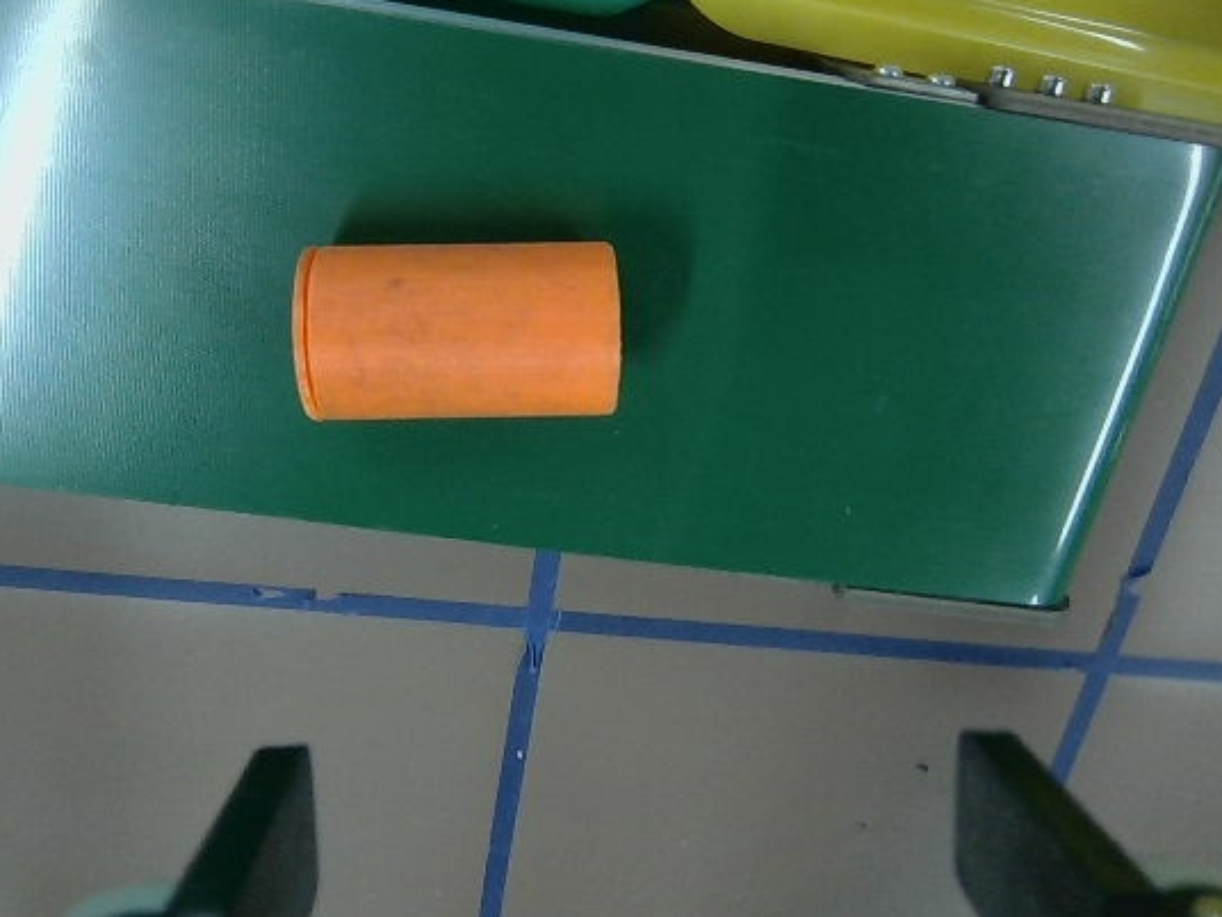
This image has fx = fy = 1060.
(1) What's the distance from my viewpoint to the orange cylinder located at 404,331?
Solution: 0.262 m
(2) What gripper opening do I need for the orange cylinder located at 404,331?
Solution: 0.044 m
